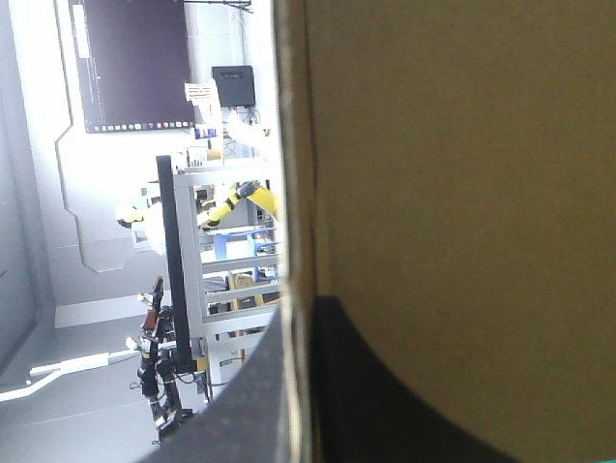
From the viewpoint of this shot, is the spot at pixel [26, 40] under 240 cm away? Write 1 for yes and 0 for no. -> 0
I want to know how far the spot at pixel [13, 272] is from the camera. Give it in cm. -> The spot at pixel [13, 272] sits about 524.9 cm away.
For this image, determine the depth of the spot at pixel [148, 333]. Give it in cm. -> Approximately 203.5 cm.
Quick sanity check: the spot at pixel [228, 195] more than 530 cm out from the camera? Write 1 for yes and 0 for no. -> 0
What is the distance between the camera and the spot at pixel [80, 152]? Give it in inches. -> That's 213.7 in.
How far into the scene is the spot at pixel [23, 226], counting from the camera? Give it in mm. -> Around 5453 mm.
